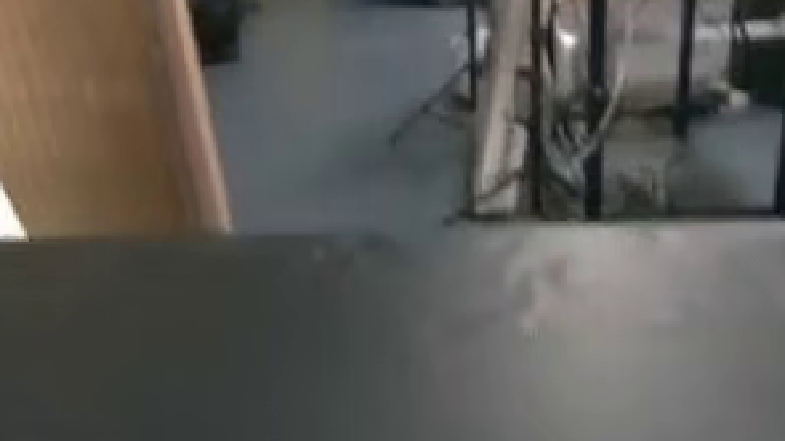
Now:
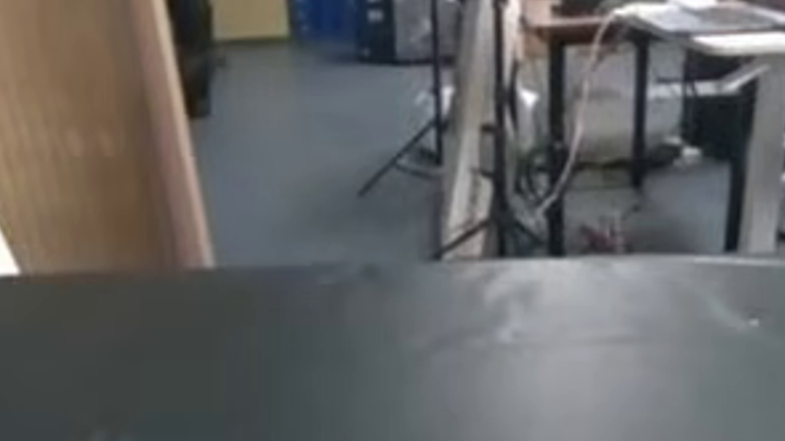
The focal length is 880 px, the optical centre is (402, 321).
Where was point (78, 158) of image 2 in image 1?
[92, 105]
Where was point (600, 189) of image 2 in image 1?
[641, 138]
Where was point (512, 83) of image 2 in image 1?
[550, 24]
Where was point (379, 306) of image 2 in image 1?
[379, 284]
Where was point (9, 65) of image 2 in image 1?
[17, 6]
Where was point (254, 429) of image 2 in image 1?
out of view
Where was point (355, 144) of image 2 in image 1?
[386, 91]
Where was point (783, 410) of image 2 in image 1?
out of view
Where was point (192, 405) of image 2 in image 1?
[145, 408]
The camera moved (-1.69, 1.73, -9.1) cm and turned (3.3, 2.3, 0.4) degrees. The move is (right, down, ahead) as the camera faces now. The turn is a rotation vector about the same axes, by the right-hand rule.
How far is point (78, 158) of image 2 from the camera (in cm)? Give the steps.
In image 1: (92, 105)
Lens distortion: small
Without the rotation = (92, 105) rotated by (-3.3, -2.3, -0.4) degrees = (54, 158)
Parallax in x = 54 - 78 = -24 px
Pixels from centre = 54 - 402 = -348 px
Depth = (focal length × move right - pixels from centre × move ahead) / parallax = (880 × (-1.69) - (-348) × (-9.1)) / (-24) = (-1487.2 - 3166.8) / (-24) = -4654 / (-24) = 193.9 cm
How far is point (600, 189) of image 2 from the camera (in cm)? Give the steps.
In image 1: (641, 138)
Lens distortion: small
Without the rotation = (641, 138) rotated by (-3.3, -2.3, -0.4) degrees = (600, 190)
Parallax in y = 190 - 189 = 1 px, too small to triangulate
Depth by eye ≈ 342.8 cm
